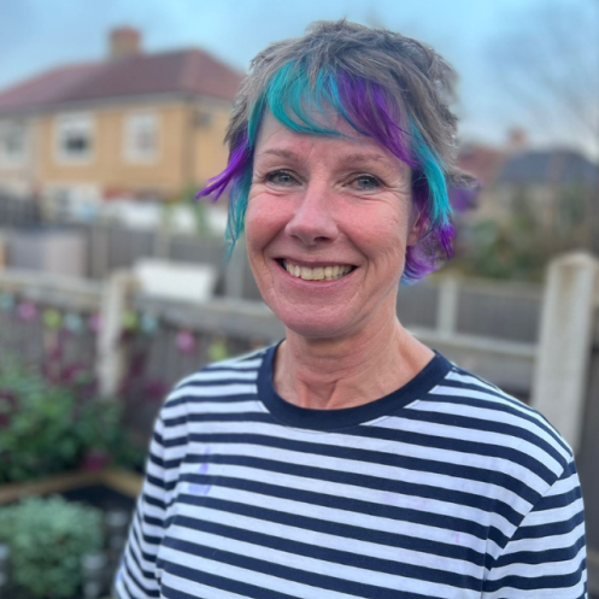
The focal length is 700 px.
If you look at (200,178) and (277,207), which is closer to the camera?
(277,207)

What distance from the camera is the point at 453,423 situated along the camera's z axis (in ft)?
3.93

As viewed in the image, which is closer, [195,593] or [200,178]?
[195,593]

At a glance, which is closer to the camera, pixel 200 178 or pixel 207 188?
pixel 207 188

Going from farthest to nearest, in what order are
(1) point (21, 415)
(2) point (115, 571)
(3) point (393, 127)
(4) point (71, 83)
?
(4) point (71, 83) → (1) point (21, 415) → (2) point (115, 571) → (3) point (393, 127)

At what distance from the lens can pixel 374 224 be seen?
119cm

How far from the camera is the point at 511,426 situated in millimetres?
1159

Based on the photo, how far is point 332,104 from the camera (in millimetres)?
1140

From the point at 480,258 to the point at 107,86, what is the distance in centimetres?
1683

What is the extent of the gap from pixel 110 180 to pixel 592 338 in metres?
22.1

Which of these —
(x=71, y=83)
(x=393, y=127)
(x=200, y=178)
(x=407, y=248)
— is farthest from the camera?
(x=71, y=83)

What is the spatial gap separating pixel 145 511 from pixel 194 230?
12074 millimetres

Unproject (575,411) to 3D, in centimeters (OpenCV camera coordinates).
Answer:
(108, 44, 278)

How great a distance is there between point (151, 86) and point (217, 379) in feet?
75.4

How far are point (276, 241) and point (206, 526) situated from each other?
0.56 m

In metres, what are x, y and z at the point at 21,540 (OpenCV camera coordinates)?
(-1.35, 1.17, 3.34)

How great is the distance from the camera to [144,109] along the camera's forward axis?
22405mm

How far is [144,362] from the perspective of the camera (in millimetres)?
4856

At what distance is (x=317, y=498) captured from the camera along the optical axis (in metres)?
1.23

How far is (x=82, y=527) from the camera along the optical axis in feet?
11.5

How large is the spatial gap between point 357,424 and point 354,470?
8 cm

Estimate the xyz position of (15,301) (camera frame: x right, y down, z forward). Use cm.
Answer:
(-246, 2, 602)

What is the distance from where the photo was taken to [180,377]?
4.79 meters
